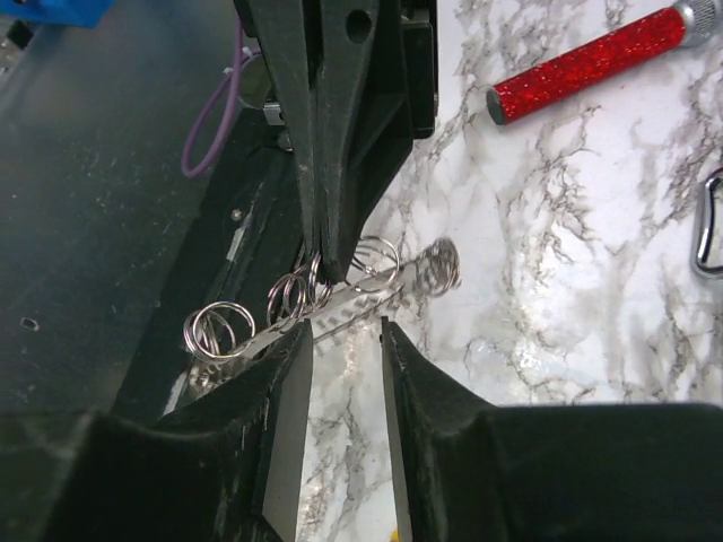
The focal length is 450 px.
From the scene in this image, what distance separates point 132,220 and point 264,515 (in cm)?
48.3

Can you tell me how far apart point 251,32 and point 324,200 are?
8.0cm

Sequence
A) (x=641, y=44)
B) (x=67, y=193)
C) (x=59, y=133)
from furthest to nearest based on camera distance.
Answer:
1. (x=59, y=133)
2. (x=67, y=193)
3. (x=641, y=44)

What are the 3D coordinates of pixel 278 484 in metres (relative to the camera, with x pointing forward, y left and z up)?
(0.086, 0.017, -0.041)

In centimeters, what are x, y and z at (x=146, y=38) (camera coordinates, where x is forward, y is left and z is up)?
(58.8, 29.3, 31.5)

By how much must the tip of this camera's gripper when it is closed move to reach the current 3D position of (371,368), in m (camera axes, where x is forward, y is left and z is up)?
(0.232, -0.012, -0.062)

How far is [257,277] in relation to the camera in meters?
0.43

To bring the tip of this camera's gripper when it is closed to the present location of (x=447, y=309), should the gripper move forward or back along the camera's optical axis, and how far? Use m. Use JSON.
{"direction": "forward", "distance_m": 0.238}

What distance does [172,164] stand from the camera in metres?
0.50

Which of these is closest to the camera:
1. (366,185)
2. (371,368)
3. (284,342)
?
(284,342)

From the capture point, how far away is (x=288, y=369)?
0.337 ft

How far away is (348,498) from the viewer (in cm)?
34.8

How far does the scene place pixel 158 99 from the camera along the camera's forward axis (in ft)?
1.78

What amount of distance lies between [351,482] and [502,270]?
0.22m

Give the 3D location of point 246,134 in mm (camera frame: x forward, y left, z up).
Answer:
(496, 132, 155)

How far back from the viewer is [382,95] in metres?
0.17

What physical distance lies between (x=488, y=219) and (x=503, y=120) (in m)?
0.10

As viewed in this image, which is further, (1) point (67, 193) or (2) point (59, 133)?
(2) point (59, 133)

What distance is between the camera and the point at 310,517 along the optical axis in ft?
1.14

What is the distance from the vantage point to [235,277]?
43.6 centimetres

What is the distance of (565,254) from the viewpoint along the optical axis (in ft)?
1.27

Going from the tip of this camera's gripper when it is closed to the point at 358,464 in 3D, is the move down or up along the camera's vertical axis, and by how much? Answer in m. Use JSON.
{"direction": "down", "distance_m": 0.134}

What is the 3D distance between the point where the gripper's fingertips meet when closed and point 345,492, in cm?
25.3

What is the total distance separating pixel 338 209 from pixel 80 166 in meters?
0.52

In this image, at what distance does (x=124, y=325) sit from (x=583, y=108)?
1.648ft
